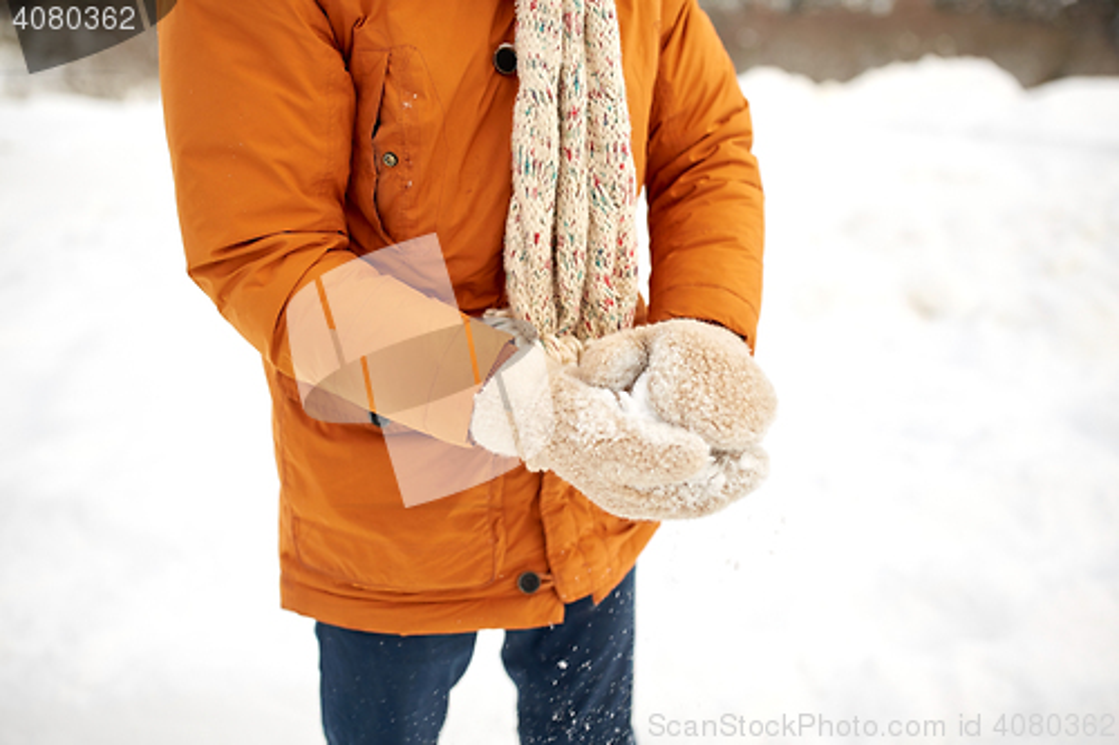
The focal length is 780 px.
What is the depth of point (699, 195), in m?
0.96
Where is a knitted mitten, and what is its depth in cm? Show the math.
Location: (578, 428)
Edge pixels: (477, 394), (703, 470)
Size in the image = sqrt((703 - 477)**2 + (470 - 394)**2) = 238 px
Actual size ~ 22.5 cm
Depth = focal length * actual size / size in the image = 780 * 22.5 / 238 = 73.7 cm
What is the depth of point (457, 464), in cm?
91.1
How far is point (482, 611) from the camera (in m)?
0.96
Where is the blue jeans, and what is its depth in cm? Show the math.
Location: (533, 658)
Edge pixels: (321, 692), (632, 667)
Size in the image = sqrt((632 - 321)**2 + (692 - 667)**2) = 312 px
Actual size ~ 41.2 cm
Depth = focal length * actual size / size in the image = 780 * 41.2 / 312 = 103.0 cm
